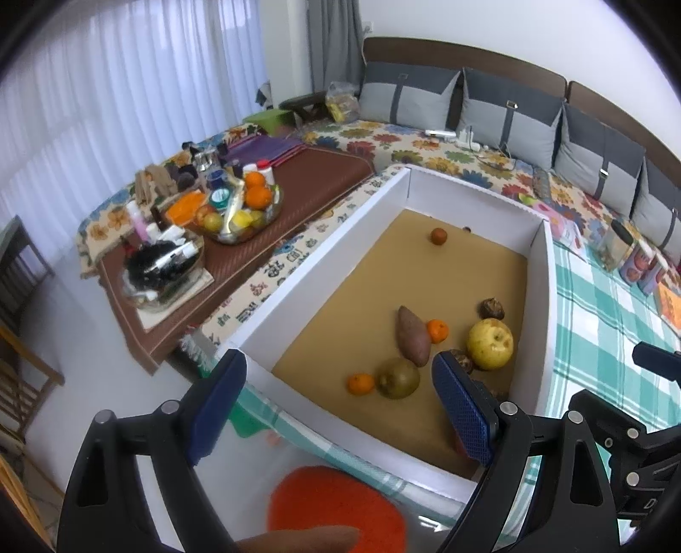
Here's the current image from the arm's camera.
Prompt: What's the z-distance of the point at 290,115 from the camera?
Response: 132.6 centimeters.

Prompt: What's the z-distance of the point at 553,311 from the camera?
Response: 24.3 centimeters.

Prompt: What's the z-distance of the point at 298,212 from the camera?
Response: 69.7 centimeters.

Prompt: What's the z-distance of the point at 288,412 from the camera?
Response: 19.3 centimeters.

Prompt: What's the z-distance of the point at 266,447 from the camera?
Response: 89.2 centimeters.

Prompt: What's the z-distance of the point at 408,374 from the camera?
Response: 27.0 centimeters.

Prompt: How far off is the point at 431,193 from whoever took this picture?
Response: 49.1 centimeters.

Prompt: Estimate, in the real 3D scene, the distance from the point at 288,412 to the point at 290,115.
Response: 159.5 centimeters.

